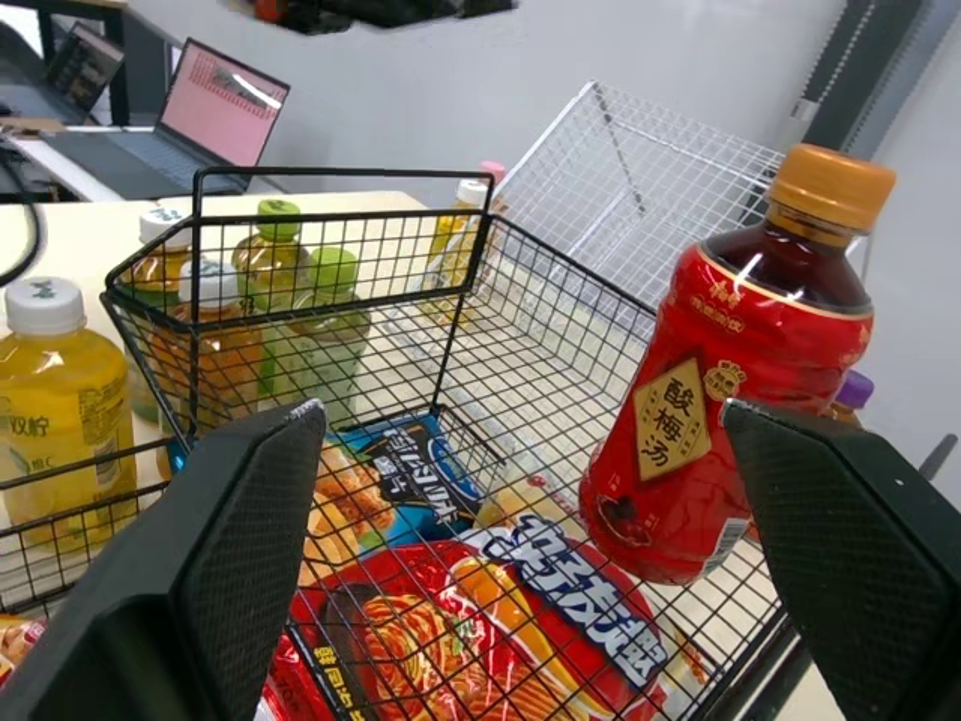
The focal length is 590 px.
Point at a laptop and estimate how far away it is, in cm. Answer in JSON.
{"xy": [221, 105], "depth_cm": 116.1}
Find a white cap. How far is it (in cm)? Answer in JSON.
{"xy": [45, 307], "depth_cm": 27.8}
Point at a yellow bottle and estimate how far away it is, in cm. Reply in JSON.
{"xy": [65, 404], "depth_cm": 28.7}
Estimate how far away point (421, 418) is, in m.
0.420
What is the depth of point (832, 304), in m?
0.164
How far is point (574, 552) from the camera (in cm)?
32.5
